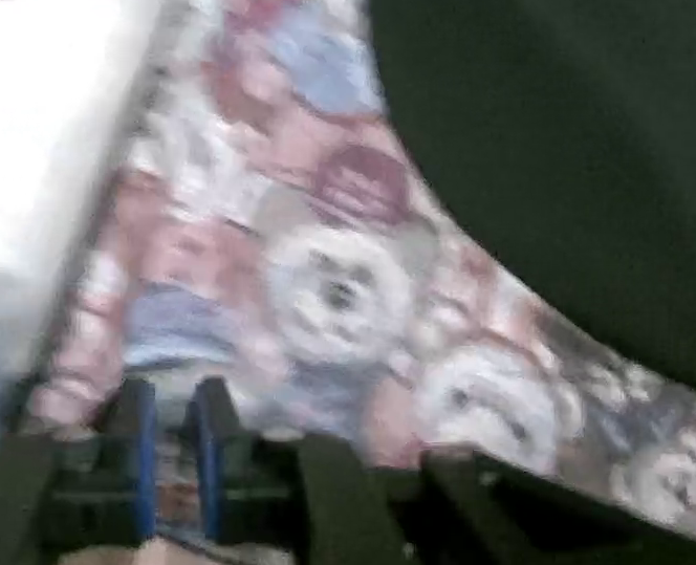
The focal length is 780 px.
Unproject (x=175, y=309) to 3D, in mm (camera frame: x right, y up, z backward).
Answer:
(-37, -6, -162)

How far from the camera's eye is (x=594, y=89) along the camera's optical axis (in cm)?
24.5

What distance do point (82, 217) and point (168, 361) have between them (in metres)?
0.047

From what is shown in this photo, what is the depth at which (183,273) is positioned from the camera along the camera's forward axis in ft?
0.545

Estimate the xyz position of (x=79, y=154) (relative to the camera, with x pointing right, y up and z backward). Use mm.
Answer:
(-66, 32, -181)

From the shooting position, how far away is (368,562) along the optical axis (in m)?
0.076

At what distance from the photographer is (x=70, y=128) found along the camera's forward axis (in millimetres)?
181

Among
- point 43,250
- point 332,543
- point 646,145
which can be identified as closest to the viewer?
point 332,543

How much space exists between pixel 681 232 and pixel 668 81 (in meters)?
0.062

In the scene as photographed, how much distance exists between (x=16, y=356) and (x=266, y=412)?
5.7 centimetres

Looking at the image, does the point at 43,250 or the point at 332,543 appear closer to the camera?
the point at 332,543

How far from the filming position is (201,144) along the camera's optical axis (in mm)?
180

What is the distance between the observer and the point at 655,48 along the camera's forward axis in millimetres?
262

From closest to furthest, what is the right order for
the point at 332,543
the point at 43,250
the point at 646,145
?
the point at 332,543
the point at 43,250
the point at 646,145

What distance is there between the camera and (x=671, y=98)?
0.836 feet

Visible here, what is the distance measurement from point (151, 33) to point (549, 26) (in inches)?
5.39

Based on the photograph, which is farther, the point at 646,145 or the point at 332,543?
the point at 646,145

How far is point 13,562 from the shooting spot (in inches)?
2.62

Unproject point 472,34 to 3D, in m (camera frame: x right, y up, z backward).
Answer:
(0.043, 0.078, -0.238)

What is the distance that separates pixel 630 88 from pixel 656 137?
0.020 meters

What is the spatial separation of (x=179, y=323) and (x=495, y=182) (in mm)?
103

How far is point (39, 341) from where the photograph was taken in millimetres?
164
